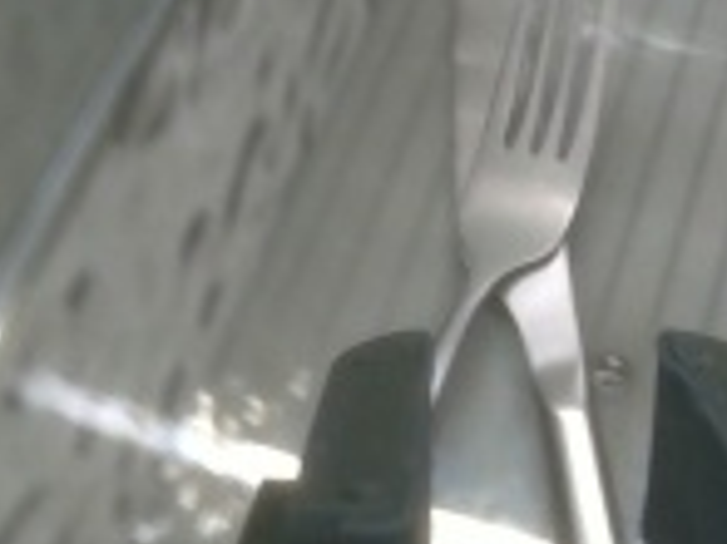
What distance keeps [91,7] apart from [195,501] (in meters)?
0.103

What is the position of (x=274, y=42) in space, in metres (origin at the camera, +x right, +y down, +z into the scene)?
(-0.015, -0.040, 0.196)

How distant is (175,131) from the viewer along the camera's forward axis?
0.169 metres

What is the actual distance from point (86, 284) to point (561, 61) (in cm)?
12.6

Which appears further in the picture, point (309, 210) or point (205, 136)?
point (309, 210)

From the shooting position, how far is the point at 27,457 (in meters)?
0.154

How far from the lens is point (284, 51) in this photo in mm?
202

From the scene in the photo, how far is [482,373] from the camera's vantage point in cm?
20.9

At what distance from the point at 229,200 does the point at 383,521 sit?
0.131 meters

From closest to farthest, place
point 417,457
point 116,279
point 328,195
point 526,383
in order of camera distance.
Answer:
point 417,457 < point 116,279 < point 526,383 < point 328,195

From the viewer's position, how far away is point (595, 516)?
192 mm

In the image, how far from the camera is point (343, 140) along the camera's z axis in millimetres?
233

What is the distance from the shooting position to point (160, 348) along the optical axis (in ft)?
0.614

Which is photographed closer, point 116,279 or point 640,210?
point 116,279

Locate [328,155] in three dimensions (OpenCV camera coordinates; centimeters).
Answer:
(-0.7, -2.4, 23.1)

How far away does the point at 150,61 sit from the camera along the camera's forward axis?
15.6 cm

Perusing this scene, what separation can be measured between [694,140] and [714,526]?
0.519 feet

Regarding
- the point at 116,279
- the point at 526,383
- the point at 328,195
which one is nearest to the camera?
the point at 116,279

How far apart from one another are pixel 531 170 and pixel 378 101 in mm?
37

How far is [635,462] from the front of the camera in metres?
0.199

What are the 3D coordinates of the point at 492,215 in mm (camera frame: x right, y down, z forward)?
(27, -11, 222)

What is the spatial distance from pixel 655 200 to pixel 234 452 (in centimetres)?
10.0

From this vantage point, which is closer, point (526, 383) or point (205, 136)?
point (205, 136)
